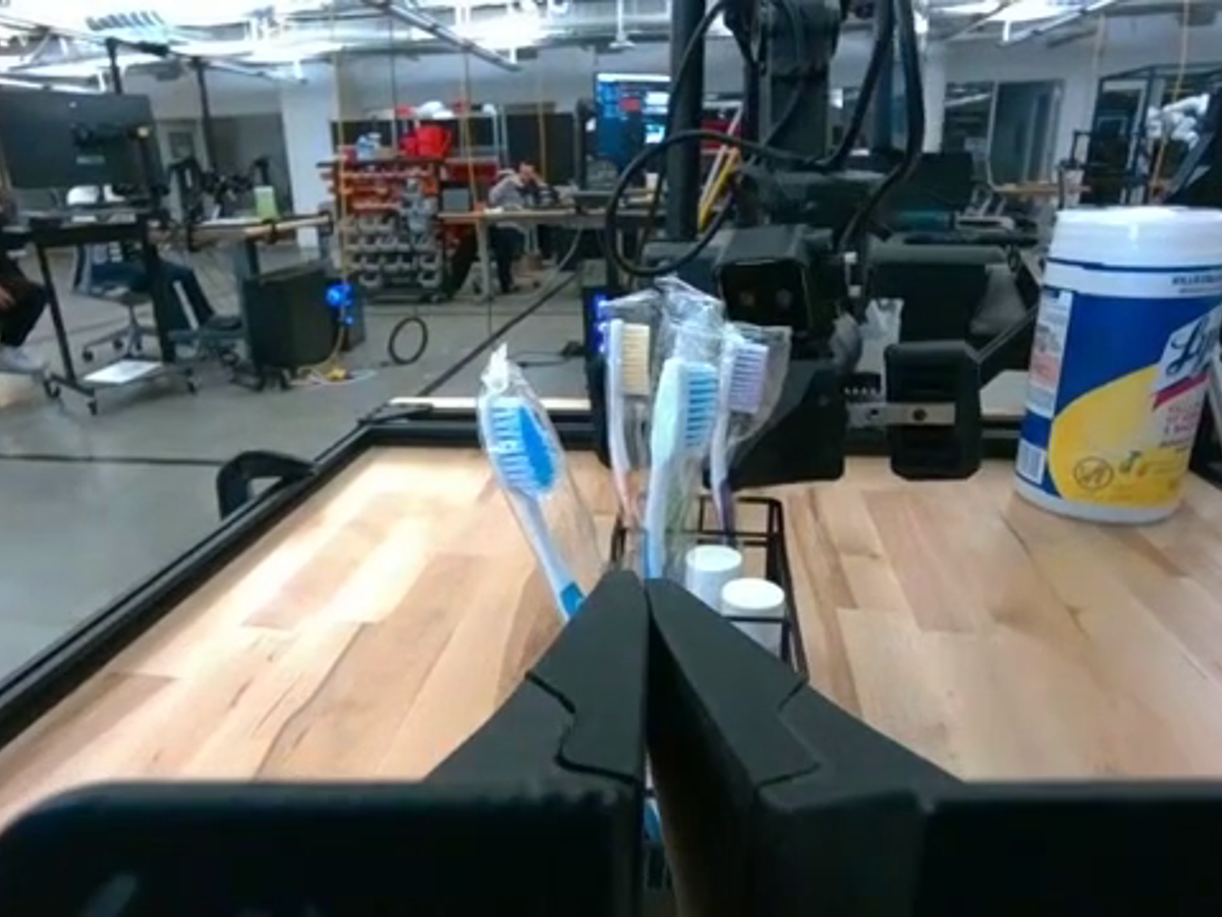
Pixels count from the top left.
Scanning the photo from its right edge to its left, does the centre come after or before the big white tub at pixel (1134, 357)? after
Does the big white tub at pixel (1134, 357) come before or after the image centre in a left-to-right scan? after
